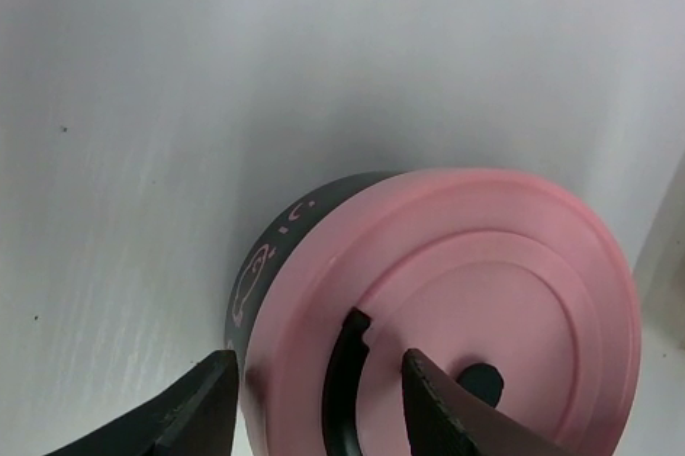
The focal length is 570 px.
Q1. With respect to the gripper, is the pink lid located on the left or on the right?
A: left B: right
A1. B

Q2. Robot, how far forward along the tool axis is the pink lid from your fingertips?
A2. 1.9 centimetres

